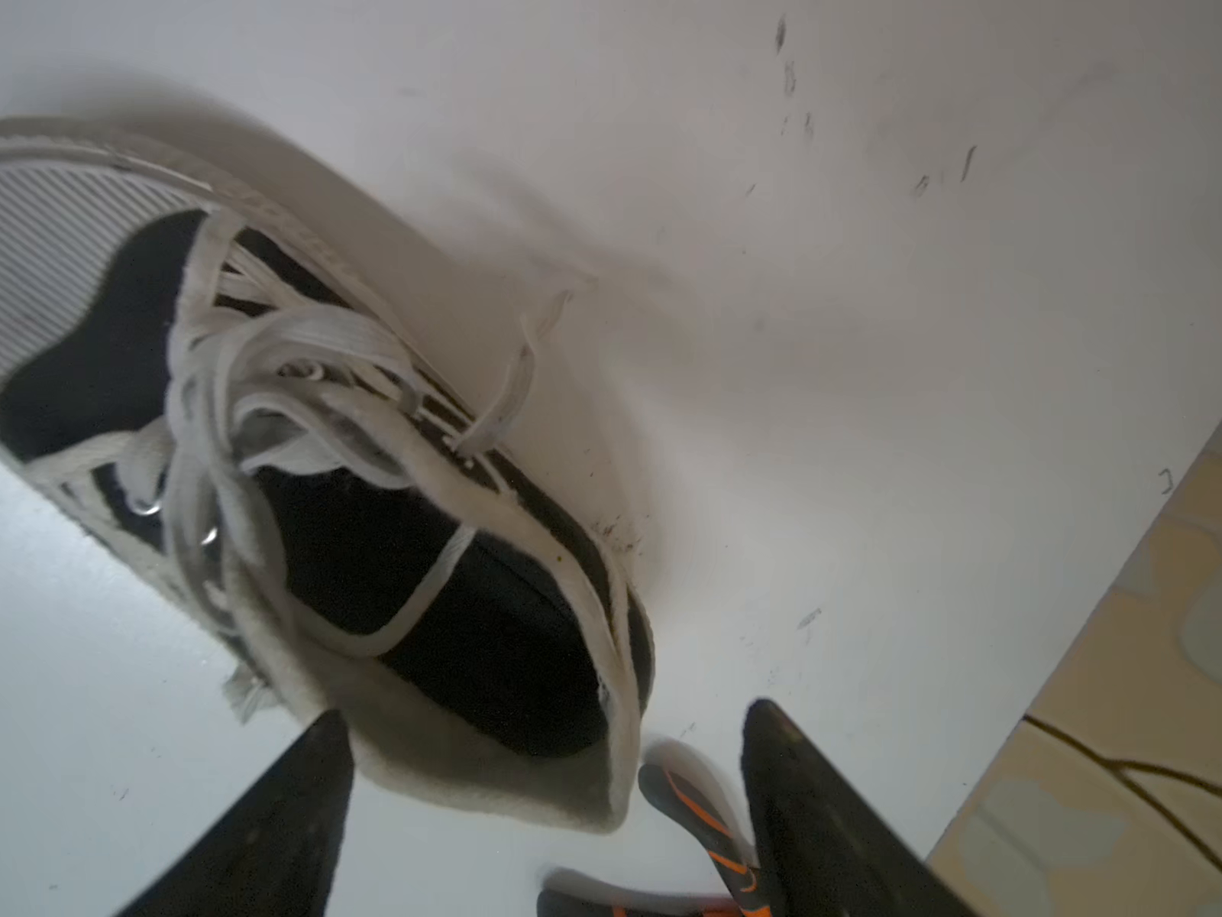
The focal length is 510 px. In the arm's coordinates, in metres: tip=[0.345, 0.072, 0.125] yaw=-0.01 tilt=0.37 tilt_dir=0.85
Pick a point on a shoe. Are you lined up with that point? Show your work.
Shoe: pixel (115, 313)
Where the gripper would land: (466, 534)
Error right in the picture ≈ -0.092 m
Error up in the picture ≈ 0.075 m
Picture right, in the arm's axes = (cos(yaw), sin(yaw)) = (cos(-0.01), sin(-0.01)) = (1.000, -0.010)
Picture up, in the arm's axes = (-sin(yaw), cos(yaw)) = (0.010, 1.000)
Move = error right × picture right + error up × picture up = -0.092 × (1.000, -0.010) + 0.075 × (0.010, 1.000) = (-0.091, 0.076) m
New position = tip + move = (0.345, 0.072) + (-0.091, 0.076) = (0.254, 0.148) m
Length of the move = √((-0.091)² + 0.076²) = 0.119 m
Lined up (within 0.02 m)? 0.119 ≥ 0.02, so no
